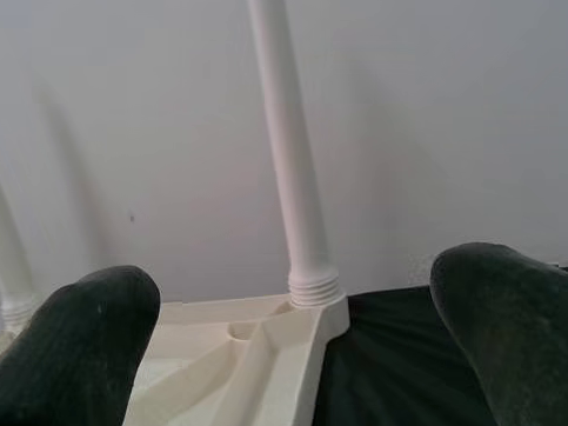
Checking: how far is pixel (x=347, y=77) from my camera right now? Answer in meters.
~0.517 m
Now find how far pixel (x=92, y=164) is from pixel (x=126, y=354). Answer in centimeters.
~56.0 cm
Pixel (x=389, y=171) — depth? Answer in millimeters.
~525 mm
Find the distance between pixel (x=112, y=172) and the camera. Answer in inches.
~23.1 in
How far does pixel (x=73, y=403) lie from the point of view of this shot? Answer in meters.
~0.062 m
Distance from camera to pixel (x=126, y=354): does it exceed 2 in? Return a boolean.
True
